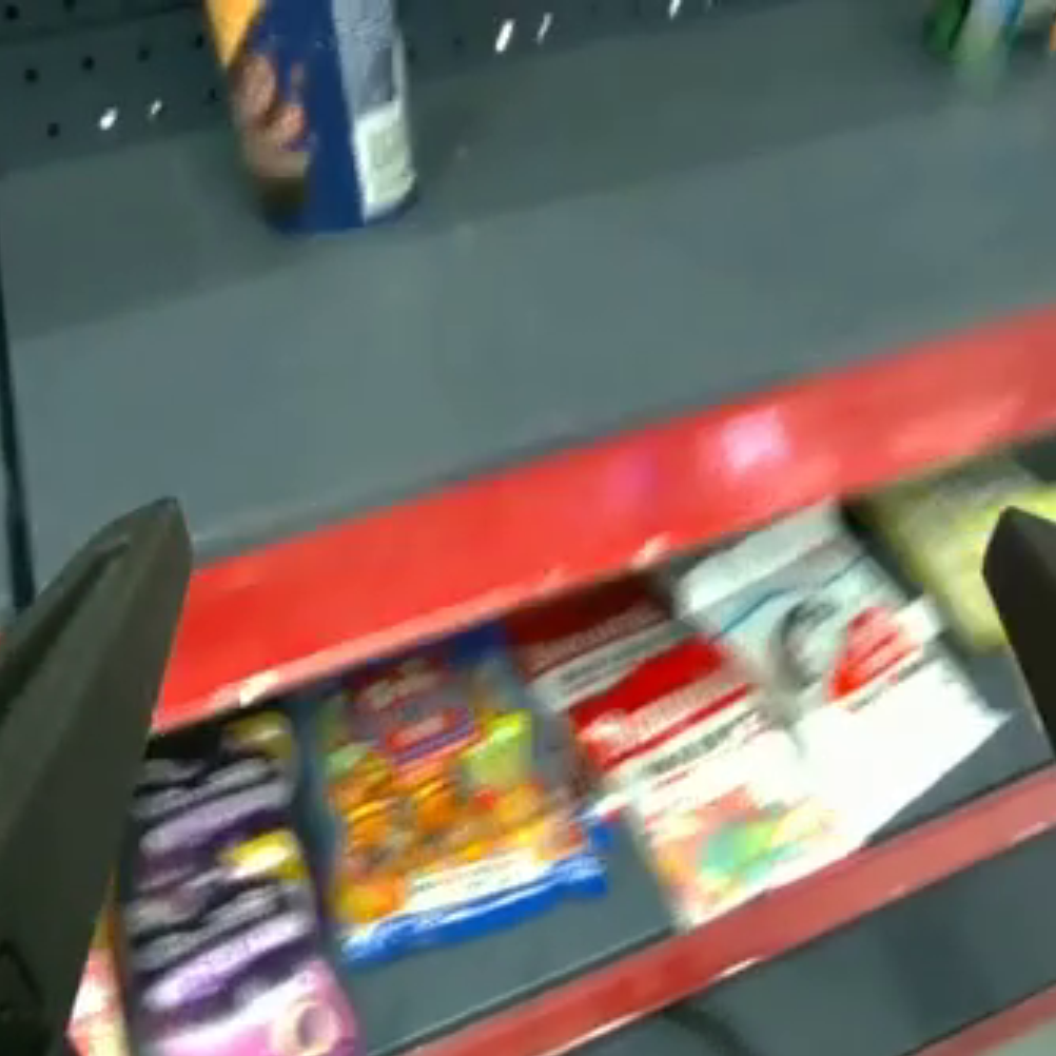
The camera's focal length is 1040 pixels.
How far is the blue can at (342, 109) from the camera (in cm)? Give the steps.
Actual size ≈ 6.1 cm
Edge pixels: (235, 119), (405, 104)
Apparent size = √((405 − 235)² + (119 − 104)²) = 171 px
Distance = focal length × actual size / apparent size = 1040 × 6.1 / 171 = 37.1 cm
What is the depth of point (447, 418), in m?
0.31
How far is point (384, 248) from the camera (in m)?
0.39
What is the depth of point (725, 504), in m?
0.32
